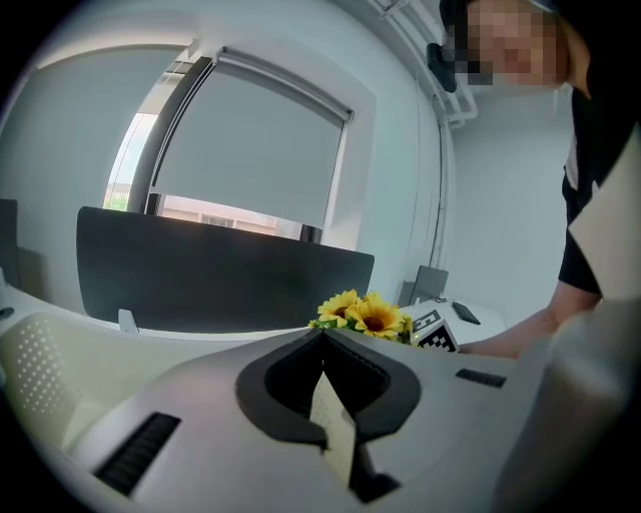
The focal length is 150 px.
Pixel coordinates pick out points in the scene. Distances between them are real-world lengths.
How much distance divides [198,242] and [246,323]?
0.203 meters

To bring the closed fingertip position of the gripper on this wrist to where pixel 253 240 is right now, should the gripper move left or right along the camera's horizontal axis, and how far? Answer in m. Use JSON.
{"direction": "left", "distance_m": 0.144}

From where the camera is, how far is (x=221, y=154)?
0.412m

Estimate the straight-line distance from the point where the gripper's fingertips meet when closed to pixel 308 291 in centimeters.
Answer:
28.3

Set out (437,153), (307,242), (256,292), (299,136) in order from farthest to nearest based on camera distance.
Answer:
(437,153)
(299,136)
(307,242)
(256,292)

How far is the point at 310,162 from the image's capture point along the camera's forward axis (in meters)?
0.607

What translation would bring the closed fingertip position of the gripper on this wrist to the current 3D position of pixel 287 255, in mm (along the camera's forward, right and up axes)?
(229, -83, 55)

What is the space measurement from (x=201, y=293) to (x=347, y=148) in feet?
2.653

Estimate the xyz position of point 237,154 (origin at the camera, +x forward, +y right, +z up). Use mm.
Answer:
(443, -298, 367)

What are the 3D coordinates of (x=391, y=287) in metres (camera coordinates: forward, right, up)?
(0.794, 0.393, -0.169)

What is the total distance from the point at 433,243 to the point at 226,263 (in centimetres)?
149.5

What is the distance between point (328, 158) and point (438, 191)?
1.142 metres

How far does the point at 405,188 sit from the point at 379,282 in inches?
20.76

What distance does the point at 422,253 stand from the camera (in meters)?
1.020

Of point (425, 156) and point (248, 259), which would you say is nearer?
point (248, 259)

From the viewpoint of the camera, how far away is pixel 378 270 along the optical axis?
0.682 meters

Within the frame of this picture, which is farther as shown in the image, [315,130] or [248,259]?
[315,130]

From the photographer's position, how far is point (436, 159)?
104.1 cm

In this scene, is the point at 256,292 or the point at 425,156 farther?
the point at 425,156

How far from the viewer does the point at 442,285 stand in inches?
43.52

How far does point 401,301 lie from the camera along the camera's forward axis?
909 mm

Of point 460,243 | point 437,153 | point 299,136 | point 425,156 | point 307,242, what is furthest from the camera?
point 460,243

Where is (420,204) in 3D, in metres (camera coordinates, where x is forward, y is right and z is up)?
(0.872, 0.659, 0.346)

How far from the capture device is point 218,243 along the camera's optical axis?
256 mm

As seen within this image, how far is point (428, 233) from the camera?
3.419ft

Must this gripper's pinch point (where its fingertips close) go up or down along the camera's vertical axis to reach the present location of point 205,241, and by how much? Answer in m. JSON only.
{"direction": "up", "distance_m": 0.081}

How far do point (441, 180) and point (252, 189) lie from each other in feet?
5.286
